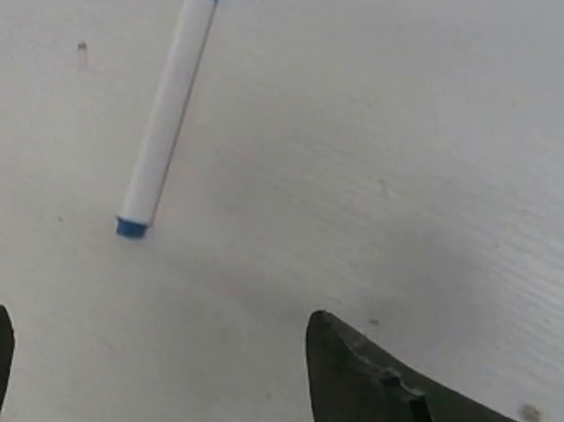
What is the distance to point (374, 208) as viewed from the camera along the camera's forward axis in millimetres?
230

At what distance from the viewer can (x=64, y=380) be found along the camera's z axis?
248 millimetres

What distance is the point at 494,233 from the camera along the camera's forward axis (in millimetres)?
222

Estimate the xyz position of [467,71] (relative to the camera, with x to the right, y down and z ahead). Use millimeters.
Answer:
(59, -45, 227)

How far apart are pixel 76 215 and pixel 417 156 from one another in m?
0.129

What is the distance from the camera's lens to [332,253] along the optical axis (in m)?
0.231

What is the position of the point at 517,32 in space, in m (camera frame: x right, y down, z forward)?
(0.074, -0.056, 0.225)

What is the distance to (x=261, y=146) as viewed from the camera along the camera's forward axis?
0.239m

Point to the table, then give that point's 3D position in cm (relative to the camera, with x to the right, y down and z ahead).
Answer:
(486, 92), at (6.5, -3.8, 22.5)

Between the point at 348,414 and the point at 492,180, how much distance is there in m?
0.128

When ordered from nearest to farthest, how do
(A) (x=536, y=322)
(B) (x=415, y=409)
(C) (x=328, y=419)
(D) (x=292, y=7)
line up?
(B) (x=415, y=409), (C) (x=328, y=419), (A) (x=536, y=322), (D) (x=292, y=7)

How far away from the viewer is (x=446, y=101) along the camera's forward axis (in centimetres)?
22.7

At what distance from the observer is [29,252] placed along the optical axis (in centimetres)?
25.5

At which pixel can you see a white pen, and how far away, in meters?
(169,92), 0.246 meters

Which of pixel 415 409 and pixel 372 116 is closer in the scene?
pixel 415 409

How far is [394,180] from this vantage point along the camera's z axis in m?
0.229

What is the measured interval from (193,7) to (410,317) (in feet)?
0.443

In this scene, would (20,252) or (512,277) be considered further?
(20,252)
